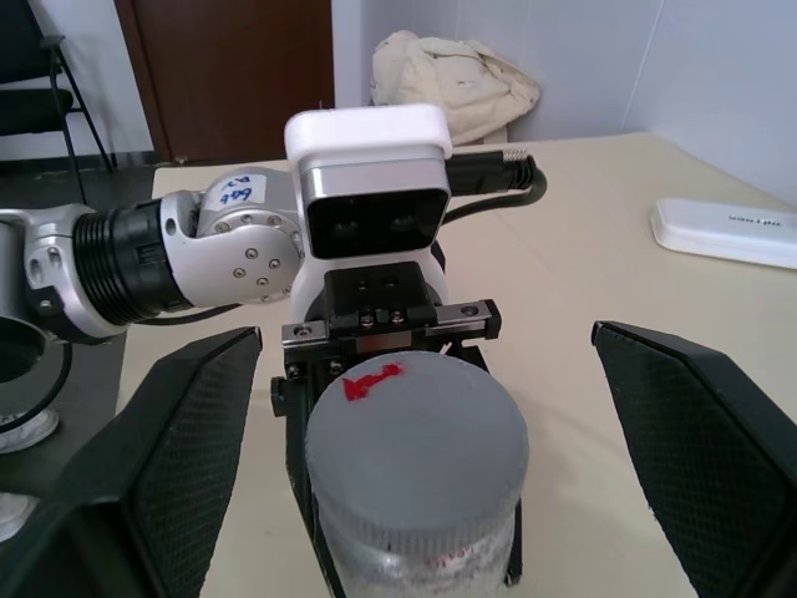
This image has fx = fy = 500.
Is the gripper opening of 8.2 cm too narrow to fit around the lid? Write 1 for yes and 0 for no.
0
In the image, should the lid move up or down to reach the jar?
Down
